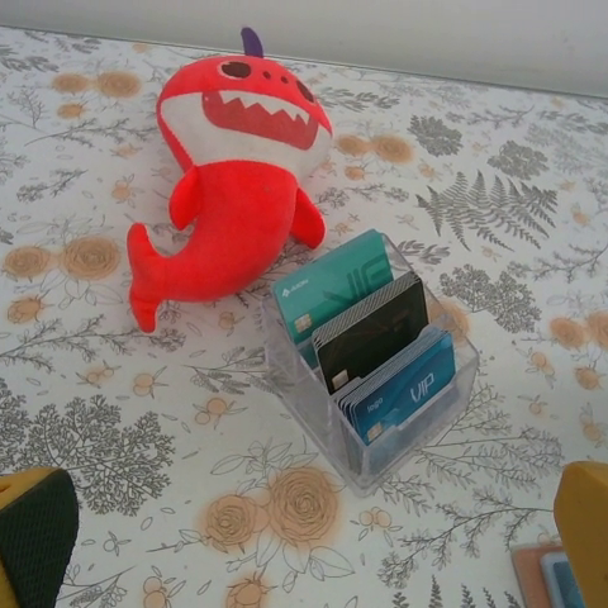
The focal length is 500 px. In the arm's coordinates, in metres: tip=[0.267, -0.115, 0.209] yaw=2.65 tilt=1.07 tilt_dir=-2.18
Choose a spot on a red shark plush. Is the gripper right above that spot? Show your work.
Red shark plush: pixel (246, 129)
Going straight down, the gripper lands at: (238, 595)
Error right in the picture ≈ -0.018 m
Error up in the picture ≈ 0.260 m
Picture right, in the arm's axes = (cos(yaw), sin(yaw)) = (cos(2.65), sin(2.65)) = (-0.882, 0.472)
Picture up, in the arm's axes = (-sin(yaw), cos(yaw)) = (-0.472, -0.882)
Move = error right * picture right + error up * picture up = -0.018 * (-0.882, 0.472) + 0.260 * (-0.472, -0.882) = (-0.107, -0.238) m
Target = tip + move = (0.267, -0.115) + (-0.107, -0.238) = (0.160, -0.353) m
Length of the move = sqrt((-0.107)^2 + (-0.238)^2) = 0.261 m
Lined up (within 0.02 m)? 0.261 >= 0.02, so no
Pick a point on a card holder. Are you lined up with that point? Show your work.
Card holder: pixel (364, 462)
Going straight down, the gripper lands at: (238, 595)
Error right in the picture ≈ 0.063 m
Error up in the picture ≈ 0.061 m
Picture right, in the arm's axes = (cos(yaw), sin(yaw)) = (cos(2.65), sin(2.65)) = (-0.882, 0.472)
Picture up, in the arm's axes = (-sin(yaw), cos(yaw)) = (-0.472, -0.882)
Move = error right * picture right + error up * picture up = 0.063 * (-0.882, 0.472) + 0.061 * (-0.472, -0.882) = (-0.084, -0.024) m
Target = tip + move = (0.267, -0.115) + (-0.084, -0.024) = (0.183, -0.139) m
Length of the move = sqrt((-0.084)^2 + (-0.024)^2) = 0.087 m
Lined up (within 0.02 m)? 0.087 >= 0.02, so no
